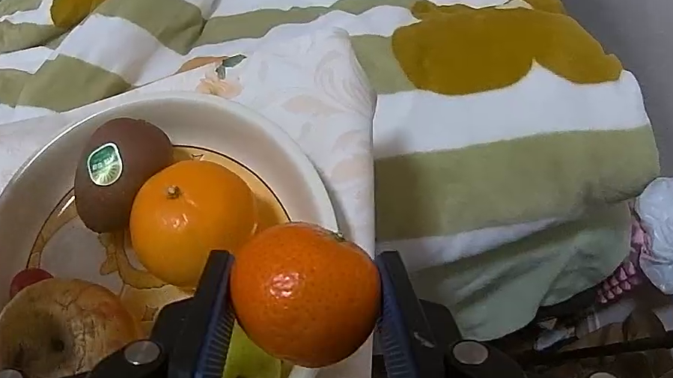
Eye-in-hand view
### For the longest reach from an image edge to the kiwi at (123, 154), should the arm enter from the right or left edge?
right

### Splitting the image down the middle, would the right piece hold less or more of the plate at (31, 225) than the left piece?
less

### If this photo were printed on thin paper, held up to a light and viewed from the back, on which side would the kiwi at (123, 154) be: right or left?
right

### When the plate at (31, 225) is dragged toward the photo's centre, which side of it leads, left or right?
right

